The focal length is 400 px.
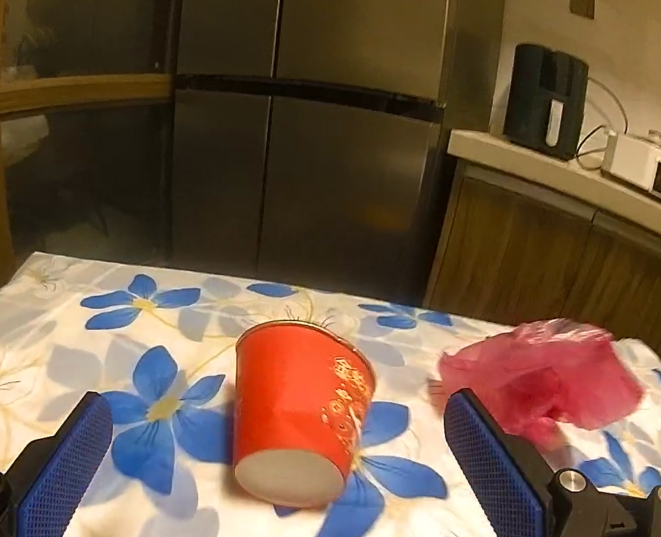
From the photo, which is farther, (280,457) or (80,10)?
(80,10)

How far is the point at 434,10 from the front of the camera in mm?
593

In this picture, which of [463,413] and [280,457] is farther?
[280,457]

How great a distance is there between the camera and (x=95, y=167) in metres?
0.933

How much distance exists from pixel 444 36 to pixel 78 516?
2.528ft

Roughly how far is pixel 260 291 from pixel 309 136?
521 mm

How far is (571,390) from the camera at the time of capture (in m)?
0.188

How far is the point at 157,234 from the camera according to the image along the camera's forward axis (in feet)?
3.868

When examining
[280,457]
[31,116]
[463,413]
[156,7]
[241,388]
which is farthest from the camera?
[156,7]

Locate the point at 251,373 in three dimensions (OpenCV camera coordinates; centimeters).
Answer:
(-3.8, 5.2, 19.2)

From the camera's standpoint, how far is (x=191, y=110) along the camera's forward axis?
943 mm

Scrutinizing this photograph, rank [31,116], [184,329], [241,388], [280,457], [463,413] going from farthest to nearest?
1. [31,116]
2. [184,329]
3. [241,388]
4. [280,457]
5. [463,413]

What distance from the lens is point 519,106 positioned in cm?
94.6

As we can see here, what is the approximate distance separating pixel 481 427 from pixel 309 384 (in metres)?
0.106

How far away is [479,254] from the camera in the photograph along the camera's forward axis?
0.833 metres

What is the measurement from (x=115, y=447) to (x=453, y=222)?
790 millimetres

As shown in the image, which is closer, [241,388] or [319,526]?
[319,526]

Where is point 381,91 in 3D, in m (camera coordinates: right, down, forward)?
(0.101, -0.325, 0.696)

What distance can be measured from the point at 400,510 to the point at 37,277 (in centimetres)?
37.2

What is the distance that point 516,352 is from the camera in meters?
0.210

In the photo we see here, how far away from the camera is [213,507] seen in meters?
0.160

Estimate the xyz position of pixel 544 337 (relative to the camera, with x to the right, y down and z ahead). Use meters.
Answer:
(0.123, 0.037, 0.206)

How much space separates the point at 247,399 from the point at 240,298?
17.7 centimetres
